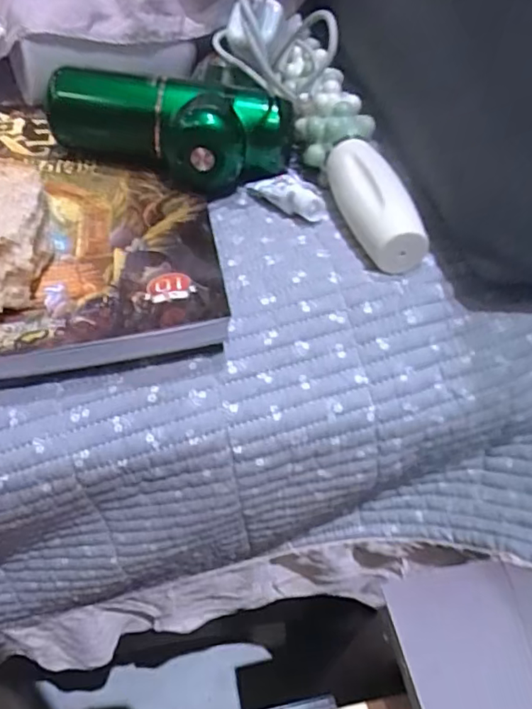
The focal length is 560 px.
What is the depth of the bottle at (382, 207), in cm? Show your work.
Edge pixels: (340, 142), (412, 269)
Real size ≈ 7.1 cm
Size in pixels = √((412 - 340)² + (269 - 142)²) = 146 px
Distance from the camera = focal length · real size / size in pixels = 560 · 7.1 / 146 = 27.2 cm
